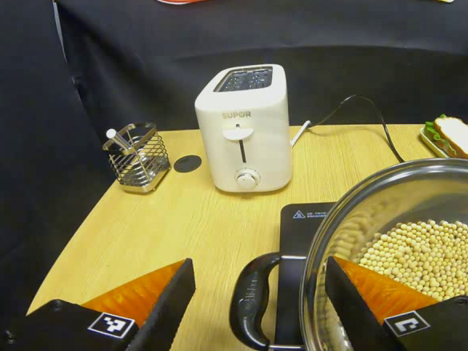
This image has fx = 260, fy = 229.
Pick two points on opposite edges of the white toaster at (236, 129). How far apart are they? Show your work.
Physical span: about 10.9 cm
Edges: (200, 133), (288, 125)
Apparent span = sqrt((288 - 200)^2 + (133 - 125)^2) = 88 px
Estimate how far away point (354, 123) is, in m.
0.60
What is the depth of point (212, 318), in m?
0.19
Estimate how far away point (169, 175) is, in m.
0.41
